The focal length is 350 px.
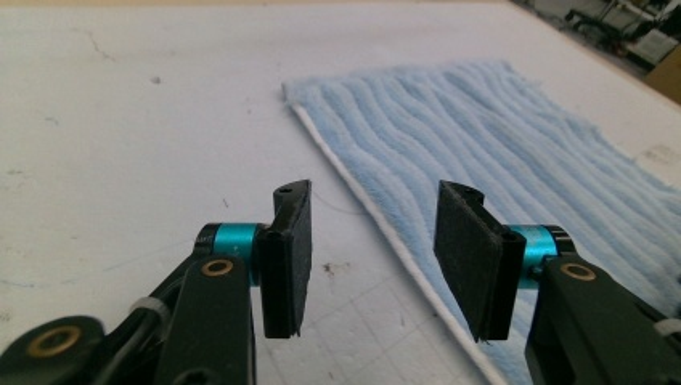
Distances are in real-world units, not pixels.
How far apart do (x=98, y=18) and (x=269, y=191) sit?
18.5 centimetres

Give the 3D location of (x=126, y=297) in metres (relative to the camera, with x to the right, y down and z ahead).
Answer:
(-0.077, 0.039, 0.125)

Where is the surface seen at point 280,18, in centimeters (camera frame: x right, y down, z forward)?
(-5.2, -15.5, 31.0)

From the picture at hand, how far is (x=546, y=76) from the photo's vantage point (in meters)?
0.39

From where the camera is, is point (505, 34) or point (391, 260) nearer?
point (391, 260)

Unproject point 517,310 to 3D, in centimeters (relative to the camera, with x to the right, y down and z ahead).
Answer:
(8.5, 5.7, 16.5)

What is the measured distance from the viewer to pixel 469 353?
0.14m

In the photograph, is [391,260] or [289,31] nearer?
[391,260]

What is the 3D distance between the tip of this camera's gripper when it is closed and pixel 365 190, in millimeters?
82

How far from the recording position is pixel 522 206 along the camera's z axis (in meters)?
0.22

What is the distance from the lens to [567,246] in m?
0.08

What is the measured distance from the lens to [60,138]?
0.16 meters

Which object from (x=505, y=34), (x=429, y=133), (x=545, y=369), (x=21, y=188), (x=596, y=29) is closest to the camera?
(x=545, y=369)

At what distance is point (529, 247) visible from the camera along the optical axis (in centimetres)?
7.6

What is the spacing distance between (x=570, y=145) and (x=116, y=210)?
0.34 m

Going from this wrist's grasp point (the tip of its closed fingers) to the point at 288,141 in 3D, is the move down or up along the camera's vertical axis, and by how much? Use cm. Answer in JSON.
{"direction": "up", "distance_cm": 3.6}

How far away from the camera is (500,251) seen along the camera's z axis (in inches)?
2.86

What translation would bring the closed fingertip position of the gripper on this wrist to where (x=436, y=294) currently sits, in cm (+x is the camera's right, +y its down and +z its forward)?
(3.4, 4.1, 4.7)

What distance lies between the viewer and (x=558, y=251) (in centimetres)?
7.6

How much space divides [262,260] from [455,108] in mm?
254

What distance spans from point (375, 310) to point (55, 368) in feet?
0.38

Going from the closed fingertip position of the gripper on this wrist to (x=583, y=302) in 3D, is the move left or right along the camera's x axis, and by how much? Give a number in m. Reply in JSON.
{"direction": "right", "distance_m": 0.032}

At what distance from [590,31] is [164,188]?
374.4 cm

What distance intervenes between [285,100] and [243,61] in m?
0.05

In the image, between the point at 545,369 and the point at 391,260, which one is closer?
the point at 545,369

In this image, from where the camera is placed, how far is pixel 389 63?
12.21 inches

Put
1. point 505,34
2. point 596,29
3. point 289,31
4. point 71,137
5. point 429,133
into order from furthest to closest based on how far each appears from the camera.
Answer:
point 596,29, point 505,34, point 289,31, point 429,133, point 71,137
